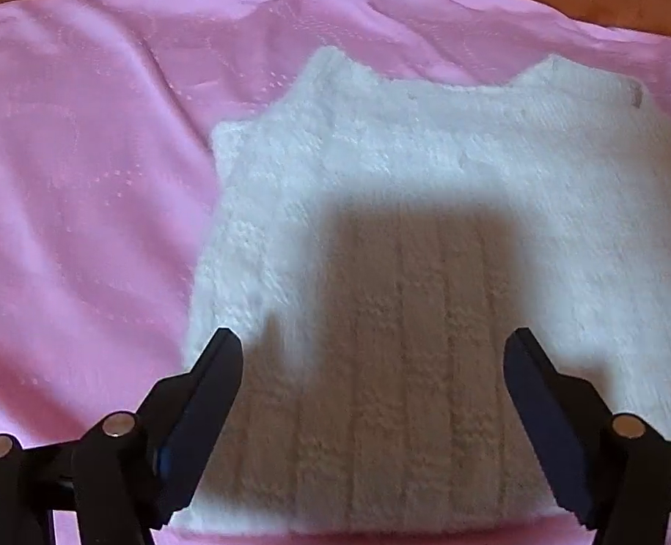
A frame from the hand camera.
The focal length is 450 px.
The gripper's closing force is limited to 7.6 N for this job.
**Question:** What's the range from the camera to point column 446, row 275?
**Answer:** It's roughly 18.9 cm from the lens.

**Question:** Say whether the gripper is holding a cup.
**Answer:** No, there is no cup in the gripper.

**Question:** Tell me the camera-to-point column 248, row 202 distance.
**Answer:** About 20.1 cm from the camera.

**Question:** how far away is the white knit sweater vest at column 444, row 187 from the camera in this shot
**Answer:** Maybe 21.2 cm.

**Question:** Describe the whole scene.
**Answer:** A pale, fuzzy knit garment is spread out on a wrinkled pink fabric. Black gripper fingers come in from the lower left and lower right, and a dark shadow falls across the middle of the garment.

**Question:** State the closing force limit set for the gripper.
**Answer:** The closing force limit is 7.6 N.

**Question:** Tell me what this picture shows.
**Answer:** A white knitted garment lies flat on a pink cloth, with two dark gripper fingers reaching in from the lower corners.

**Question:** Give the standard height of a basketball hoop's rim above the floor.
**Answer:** A standard basketball rim is 10 feet, or about 3.05 metres, above the floor.

